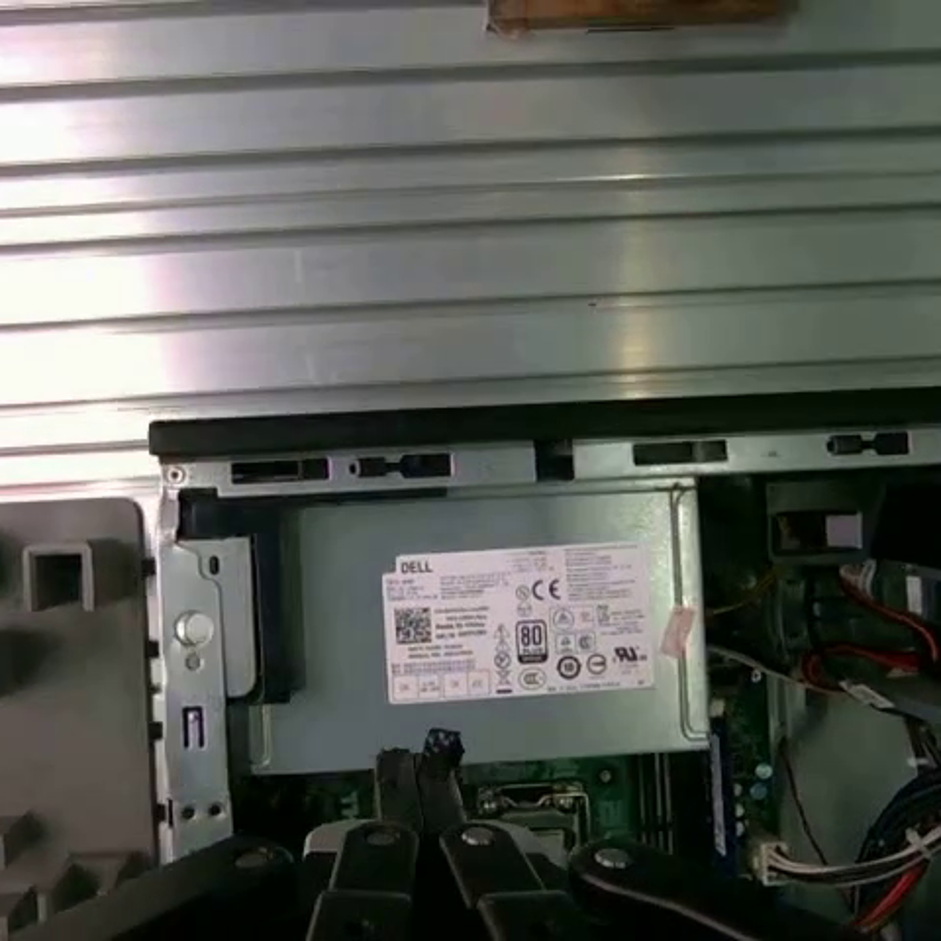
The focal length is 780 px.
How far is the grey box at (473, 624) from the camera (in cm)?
22.5
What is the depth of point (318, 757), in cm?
22.1
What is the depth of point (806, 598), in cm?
36.5
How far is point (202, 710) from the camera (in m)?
0.208
